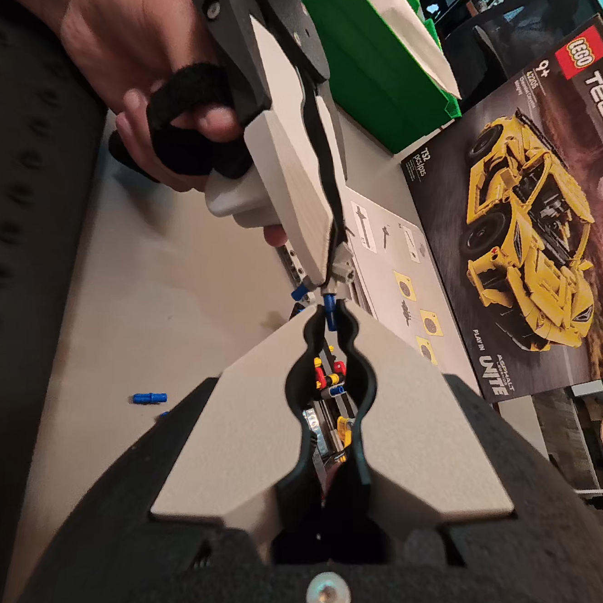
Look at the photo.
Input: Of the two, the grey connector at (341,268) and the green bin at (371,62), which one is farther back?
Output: The green bin
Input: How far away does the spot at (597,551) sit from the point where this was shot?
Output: 4.9cm
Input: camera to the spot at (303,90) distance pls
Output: 17.0cm
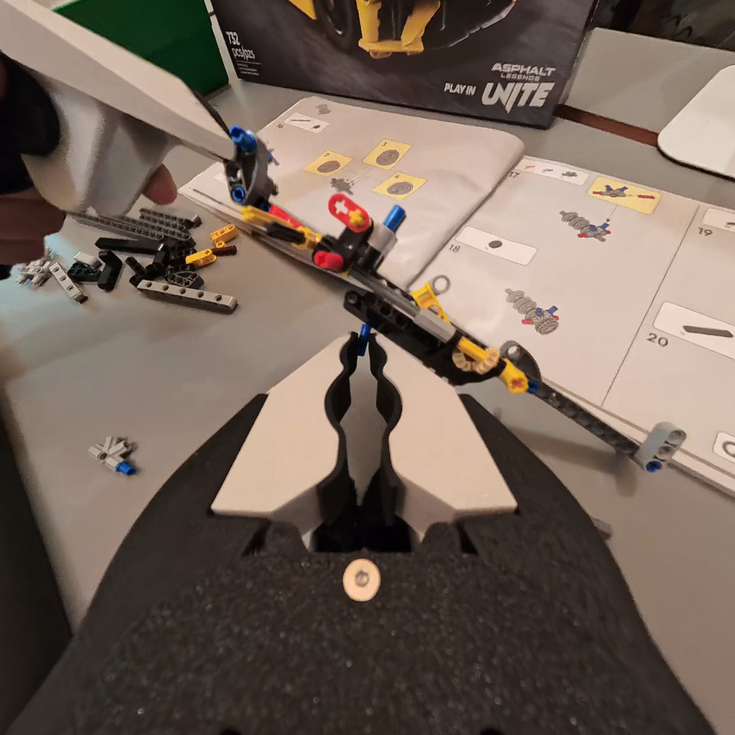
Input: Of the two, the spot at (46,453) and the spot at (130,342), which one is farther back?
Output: The spot at (130,342)
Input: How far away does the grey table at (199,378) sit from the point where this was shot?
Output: 20.7cm
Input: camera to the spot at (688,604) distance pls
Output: 12.8cm
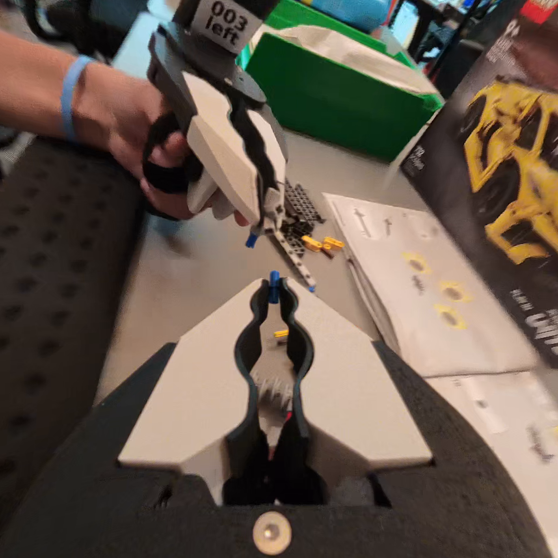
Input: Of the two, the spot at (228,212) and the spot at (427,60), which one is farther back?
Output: The spot at (427,60)
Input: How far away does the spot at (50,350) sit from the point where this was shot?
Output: 17.9cm
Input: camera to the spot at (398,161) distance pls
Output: 59.3cm
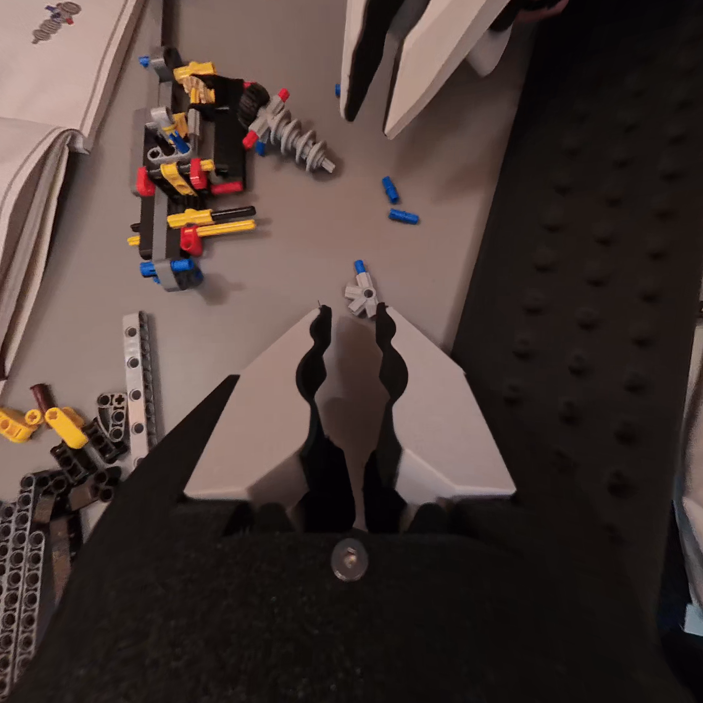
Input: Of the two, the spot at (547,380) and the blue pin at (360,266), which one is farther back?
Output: The blue pin at (360,266)
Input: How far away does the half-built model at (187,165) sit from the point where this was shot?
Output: 15.1cm
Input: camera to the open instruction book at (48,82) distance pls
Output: 18.6cm
